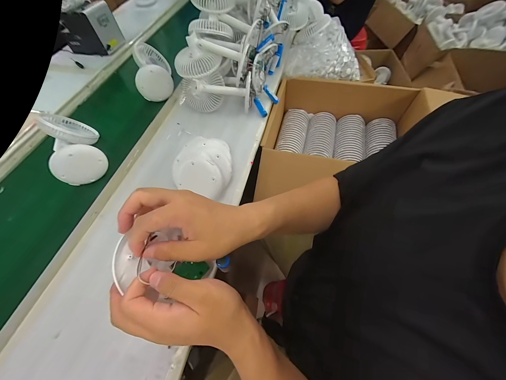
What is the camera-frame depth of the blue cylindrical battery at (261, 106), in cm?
64.6
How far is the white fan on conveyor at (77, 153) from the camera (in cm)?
56.8
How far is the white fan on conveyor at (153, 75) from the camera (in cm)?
73.2
